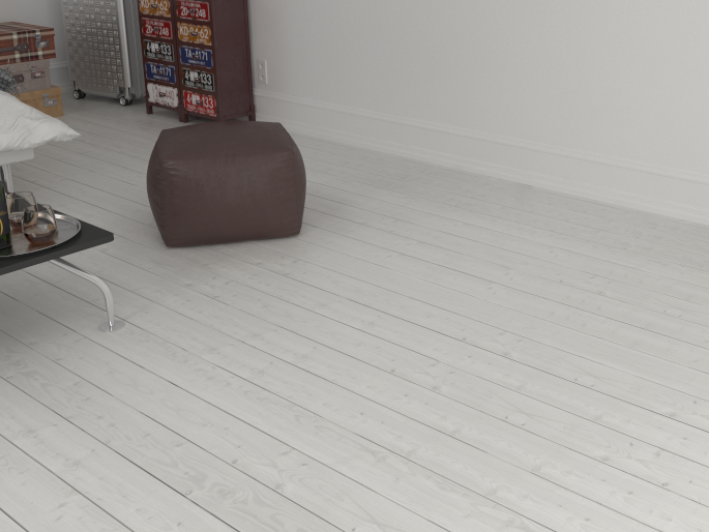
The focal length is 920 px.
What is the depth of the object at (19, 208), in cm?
288.9
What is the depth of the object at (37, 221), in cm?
276.3
